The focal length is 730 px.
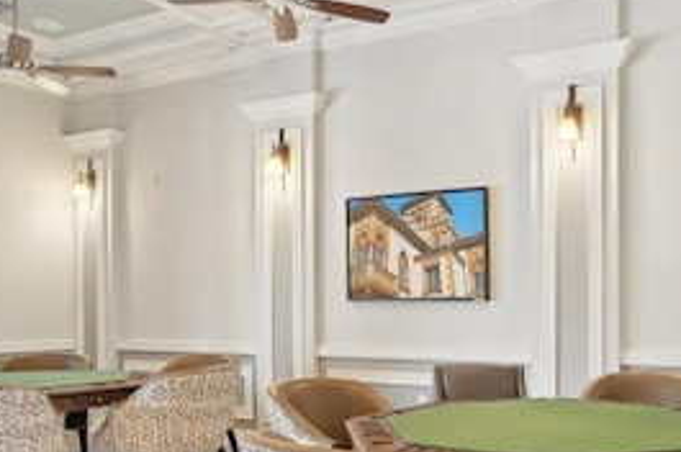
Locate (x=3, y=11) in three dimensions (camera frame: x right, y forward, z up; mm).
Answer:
(-2561, 6657, 1625)

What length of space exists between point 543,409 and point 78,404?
2.75m

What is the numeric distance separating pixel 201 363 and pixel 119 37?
3.11 metres

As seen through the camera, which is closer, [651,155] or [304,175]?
[651,155]

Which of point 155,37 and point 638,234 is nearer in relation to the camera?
point 638,234

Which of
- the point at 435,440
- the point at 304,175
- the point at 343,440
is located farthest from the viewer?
the point at 304,175

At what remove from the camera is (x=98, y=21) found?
6.77 meters

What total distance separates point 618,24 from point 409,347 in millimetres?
2709

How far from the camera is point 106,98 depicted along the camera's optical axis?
7.72 m

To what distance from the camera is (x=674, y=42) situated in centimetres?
455

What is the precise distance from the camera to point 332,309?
5.98 meters

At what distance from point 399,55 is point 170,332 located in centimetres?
333

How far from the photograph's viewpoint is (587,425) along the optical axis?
248cm

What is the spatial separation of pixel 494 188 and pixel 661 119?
1244mm

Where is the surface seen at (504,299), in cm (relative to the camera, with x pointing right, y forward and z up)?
(120, 508, -53)

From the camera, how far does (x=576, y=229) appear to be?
4694 millimetres

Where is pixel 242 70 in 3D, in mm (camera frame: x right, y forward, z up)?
(-762, 6754, 1285)

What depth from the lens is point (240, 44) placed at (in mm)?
6653

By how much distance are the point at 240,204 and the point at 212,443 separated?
102 inches

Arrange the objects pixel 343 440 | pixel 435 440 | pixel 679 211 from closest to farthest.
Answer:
1. pixel 435 440
2. pixel 343 440
3. pixel 679 211

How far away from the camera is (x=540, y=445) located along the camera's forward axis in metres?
2.15

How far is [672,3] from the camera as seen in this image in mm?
4585

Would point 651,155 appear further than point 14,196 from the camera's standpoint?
No
